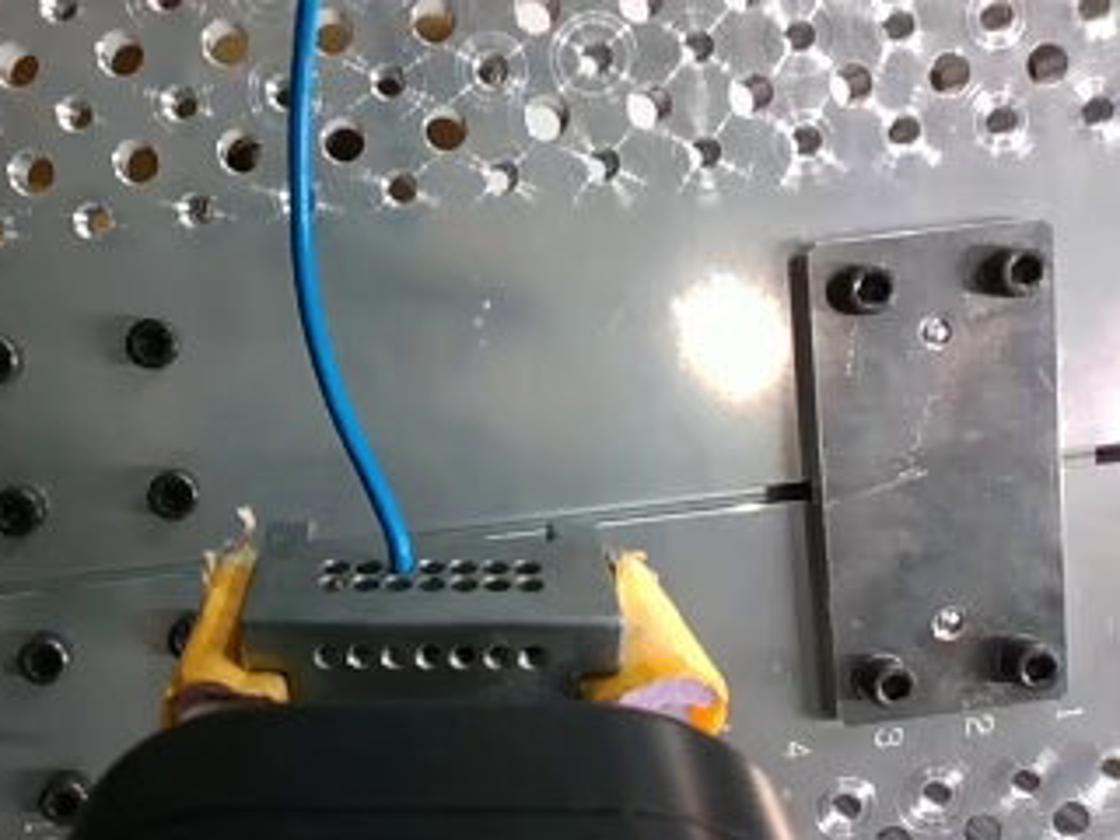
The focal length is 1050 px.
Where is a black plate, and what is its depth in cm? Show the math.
Position in the image: (932, 474)
Opposite edges: (918, 229), (955, 707)
Span in the image = sqrt((955 - 918)^2 + (707 - 229)^2) = 479 px
Physical span: about 9.8 cm
Depth = focal length * physical span / span in the image = 1050 * 9.8 / 479 = 21.5 cm
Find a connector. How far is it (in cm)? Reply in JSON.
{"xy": [432, 586], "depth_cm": 11.9}
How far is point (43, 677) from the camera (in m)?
0.21
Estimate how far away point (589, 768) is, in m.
0.08
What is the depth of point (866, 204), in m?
0.21
